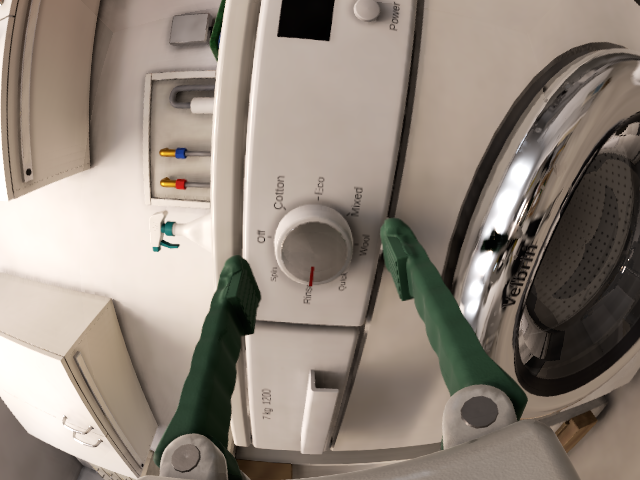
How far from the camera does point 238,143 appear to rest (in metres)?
0.183

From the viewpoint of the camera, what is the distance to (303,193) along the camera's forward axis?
0.195 metres

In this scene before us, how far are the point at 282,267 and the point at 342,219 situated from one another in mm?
49

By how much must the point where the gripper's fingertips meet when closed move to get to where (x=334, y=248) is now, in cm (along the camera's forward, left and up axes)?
(1.2, -1.0, 0.9)

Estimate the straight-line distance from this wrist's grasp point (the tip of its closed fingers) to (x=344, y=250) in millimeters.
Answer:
22

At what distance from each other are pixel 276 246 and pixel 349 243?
45 mm

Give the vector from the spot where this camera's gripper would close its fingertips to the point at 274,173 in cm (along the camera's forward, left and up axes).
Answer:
(1.2, 2.8, 5.6)

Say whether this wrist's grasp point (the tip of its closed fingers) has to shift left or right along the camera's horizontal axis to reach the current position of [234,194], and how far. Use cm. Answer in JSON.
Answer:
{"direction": "left", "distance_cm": 5.5}

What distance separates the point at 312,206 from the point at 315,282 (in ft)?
0.161

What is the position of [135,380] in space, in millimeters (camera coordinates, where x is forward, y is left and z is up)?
(1024, 770, -586)

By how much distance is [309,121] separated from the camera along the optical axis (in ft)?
0.580

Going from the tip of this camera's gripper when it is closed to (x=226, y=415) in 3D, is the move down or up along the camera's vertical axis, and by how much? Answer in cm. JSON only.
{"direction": "down", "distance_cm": 5.0}

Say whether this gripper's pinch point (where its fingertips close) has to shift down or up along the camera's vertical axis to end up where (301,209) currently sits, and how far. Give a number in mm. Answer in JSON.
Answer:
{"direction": "up", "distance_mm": 33}

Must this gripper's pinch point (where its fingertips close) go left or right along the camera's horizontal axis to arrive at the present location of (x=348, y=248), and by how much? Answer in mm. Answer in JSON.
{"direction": "right", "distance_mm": 19}

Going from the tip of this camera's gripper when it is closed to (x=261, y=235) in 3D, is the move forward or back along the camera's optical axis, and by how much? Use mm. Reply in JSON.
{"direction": "forward", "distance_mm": 29}

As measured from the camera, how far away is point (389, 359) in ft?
0.861

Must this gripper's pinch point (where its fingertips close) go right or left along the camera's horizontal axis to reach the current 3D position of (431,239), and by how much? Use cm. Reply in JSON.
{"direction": "right", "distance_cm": 8.4}

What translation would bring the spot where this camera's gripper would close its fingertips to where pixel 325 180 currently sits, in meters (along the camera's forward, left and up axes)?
(0.016, -0.005, 0.052)

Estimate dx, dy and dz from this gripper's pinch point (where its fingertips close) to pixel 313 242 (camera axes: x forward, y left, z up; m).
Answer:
(0.009, 0.003, 0.012)

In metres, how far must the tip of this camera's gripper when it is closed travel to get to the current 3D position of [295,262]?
0.020
